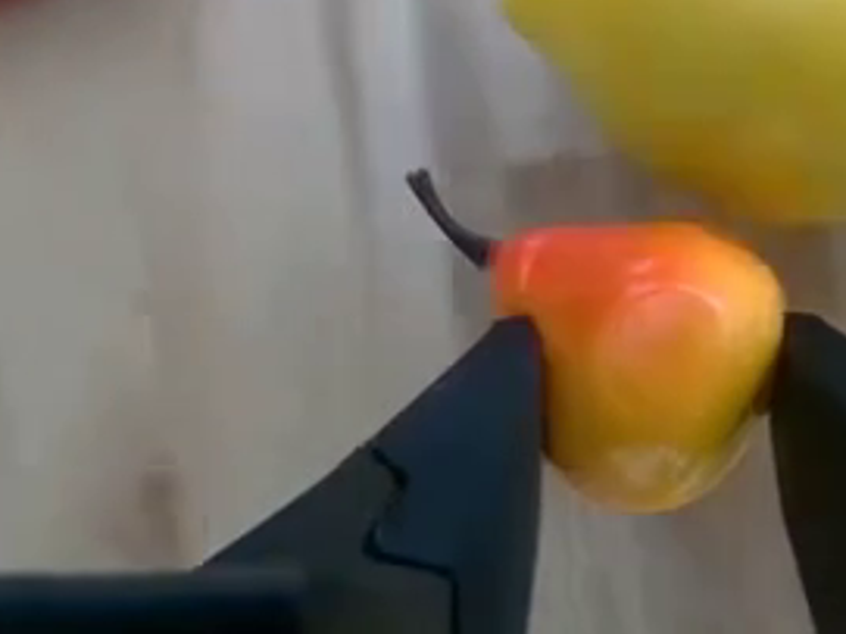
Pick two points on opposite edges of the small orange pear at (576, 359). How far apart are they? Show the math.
Physical size ≈ 2.5 cm
Endpoints: (557, 464), (601, 227)
Size in the image = √((601 − 557)² + (464 − 227)²) = 241 px
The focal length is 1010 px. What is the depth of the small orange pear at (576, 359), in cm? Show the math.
Depth = focal length × physical size ÷ size in the image = 1010 × 2.5 ÷ 241 = 10.5 cm
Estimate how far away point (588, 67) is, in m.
0.12
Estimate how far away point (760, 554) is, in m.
0.14
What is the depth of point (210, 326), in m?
0.15
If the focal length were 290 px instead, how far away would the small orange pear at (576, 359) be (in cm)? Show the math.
Depth = focal length × physical size ÷ size in the image = 290 × 2.5 ÷ 241 = 3.0 cm
